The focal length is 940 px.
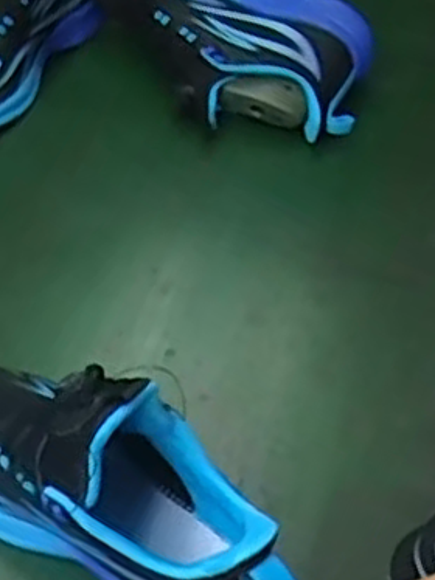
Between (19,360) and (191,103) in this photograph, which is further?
(191,103)

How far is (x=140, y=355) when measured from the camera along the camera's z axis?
0.658 meters

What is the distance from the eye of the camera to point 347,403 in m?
0.639

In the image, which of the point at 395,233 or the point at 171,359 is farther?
the point at 395,233

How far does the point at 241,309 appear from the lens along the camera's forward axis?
70.1cm

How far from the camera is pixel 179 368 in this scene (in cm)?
64.7

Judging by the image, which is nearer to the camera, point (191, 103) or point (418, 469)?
point (418, 469)

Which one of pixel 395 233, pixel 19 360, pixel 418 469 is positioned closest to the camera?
pixel 418 469

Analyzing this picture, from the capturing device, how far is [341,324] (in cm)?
69.7

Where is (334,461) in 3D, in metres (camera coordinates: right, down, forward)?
(0.075, 0.109, 0.613)

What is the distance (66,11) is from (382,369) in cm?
47.9

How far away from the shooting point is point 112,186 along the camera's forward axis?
2.458ft

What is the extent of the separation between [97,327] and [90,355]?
2.0 cm

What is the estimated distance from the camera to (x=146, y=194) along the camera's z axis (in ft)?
2.471

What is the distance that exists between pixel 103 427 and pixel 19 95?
45.0cm

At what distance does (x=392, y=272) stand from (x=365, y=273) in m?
0.020

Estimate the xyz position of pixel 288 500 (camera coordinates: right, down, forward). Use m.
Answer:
(0.044, 0.130, 0.598)

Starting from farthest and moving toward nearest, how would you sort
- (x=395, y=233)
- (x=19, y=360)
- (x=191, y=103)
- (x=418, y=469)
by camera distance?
(x=191, y=103) → (x=395, y=233) → (x=19, y=360) → (x=418, y=469)

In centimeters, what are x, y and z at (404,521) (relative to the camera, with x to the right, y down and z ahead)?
(11.1, 13.7, 57.1)

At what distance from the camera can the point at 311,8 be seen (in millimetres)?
826

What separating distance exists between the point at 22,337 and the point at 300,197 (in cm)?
25.9

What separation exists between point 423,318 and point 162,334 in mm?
188

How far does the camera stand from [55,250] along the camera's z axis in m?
0.695
